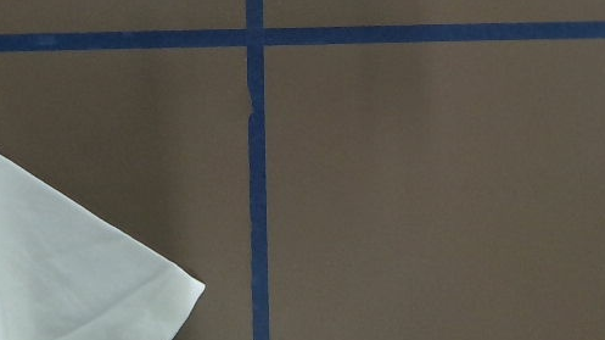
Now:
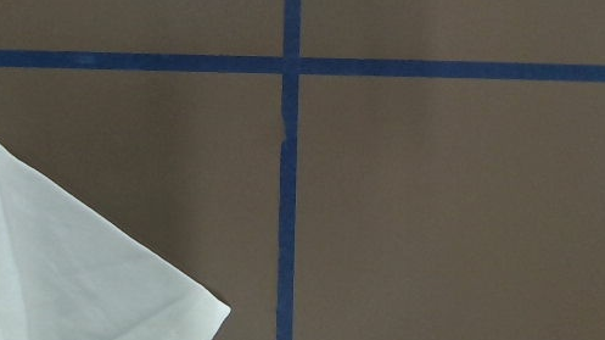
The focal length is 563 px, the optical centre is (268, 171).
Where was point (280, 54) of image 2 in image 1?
[243, 25]
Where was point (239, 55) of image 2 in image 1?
[201, 29]
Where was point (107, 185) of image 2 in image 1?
[75, 168]
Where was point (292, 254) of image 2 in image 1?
[265, 228]
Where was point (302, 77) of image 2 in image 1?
[267, 48]
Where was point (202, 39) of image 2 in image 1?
[163, 15]
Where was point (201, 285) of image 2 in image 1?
[174, 263]
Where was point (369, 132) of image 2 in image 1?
[337, 101]
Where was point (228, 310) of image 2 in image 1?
[202, 286]
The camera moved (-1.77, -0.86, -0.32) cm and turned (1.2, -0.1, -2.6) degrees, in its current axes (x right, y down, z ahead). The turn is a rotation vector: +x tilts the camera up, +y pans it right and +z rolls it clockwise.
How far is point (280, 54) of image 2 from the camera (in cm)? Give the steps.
In image 1: (243, 25)
Lens distortion: small
Corrected for the turn = (243, 25) rotated by (-1.2, 0.1, 2.6) degrees = (250, 37)
Disparity in x = 250 - 280 = -30 px
Pixels from centre = 250 - 268 = -18 px
Depth = (focal length * move right - pixels from centre * move ahead) / disparity = (563 * (-1.77) - (-18) * (-0.32)) / (-30) = (-996.51 - 5.76) / (-30) = -1002.27 / (-30) = 33.4 cm
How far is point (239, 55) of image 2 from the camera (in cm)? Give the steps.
In image 1: (201, 29)
Lens distortion: small
Corrected for the turn = (201, 29) rotated by (-1.2, 0.1, 2.6) degrees = (209, 39)
Disparity in x = 209 - 239 = -30 px
Pixels from centre = 209 - 268 = -59 px
Depth = (focal length * move right - pixels from centre * move ahead) / disparity = (563 * (-1.77) - (-59) * (-0.32)) / (-30) = (-996.51 - 18.88) / (-30) = -1015.39 / (-30) = 33.8 cm
